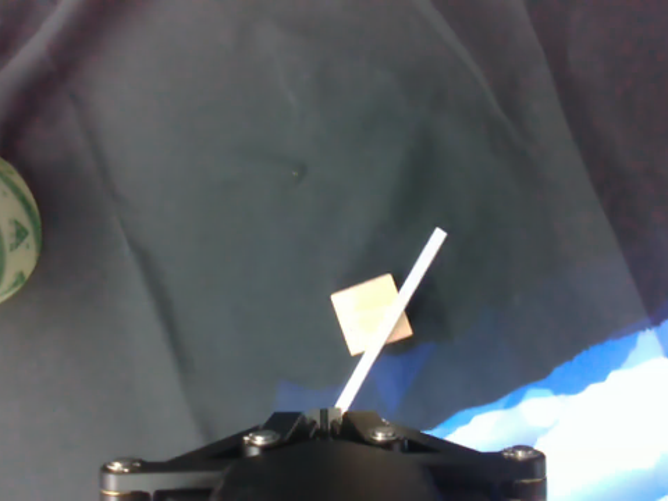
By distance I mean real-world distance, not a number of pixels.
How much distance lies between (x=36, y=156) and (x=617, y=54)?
0.978 ft

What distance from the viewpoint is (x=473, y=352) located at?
0.31m

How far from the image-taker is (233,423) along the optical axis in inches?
12.44

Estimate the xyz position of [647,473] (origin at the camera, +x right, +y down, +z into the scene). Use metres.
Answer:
(0.148, 0.105, 0.298)

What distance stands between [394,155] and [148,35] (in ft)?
0.47

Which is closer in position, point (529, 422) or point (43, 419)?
point (529, 422)

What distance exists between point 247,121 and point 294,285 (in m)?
0.09

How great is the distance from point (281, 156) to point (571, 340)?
0.552 ft

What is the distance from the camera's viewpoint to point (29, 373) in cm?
32.6

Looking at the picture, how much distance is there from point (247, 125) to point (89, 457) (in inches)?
7.34

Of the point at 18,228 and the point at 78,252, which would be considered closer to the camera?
the point at 18,228

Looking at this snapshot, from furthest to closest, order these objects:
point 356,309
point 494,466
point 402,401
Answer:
point 402,401, point 356,309, point 494,466

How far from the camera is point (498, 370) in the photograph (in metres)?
0.31

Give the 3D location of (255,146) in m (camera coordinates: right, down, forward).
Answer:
(-0.040, -0.053, 0.321)

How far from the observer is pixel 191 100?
32.5cm

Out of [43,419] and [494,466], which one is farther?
[43,419]

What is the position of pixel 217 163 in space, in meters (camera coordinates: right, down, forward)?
(-0.060, -0.045, 0.322)

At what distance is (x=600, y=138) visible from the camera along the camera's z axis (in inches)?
12.07

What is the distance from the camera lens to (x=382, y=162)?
12.41 inches

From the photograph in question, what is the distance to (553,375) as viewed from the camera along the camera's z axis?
30.3 cm

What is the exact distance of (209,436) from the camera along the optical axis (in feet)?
1.04

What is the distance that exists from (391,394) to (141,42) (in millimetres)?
221

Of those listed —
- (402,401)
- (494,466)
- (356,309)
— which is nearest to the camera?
(494,466)
